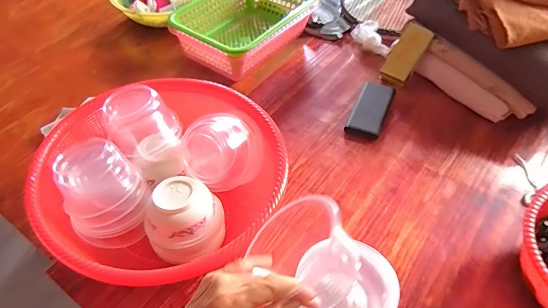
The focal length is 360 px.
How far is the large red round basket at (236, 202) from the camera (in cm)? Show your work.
Edges: (25, 181), (286, 181)
Real span ≈ 38.9 cm
Span in the image = 286 - 25 = 261 px
Distance = focal length * real span / span in the image = 360 * 38.9 / 261 = 53.7 cm
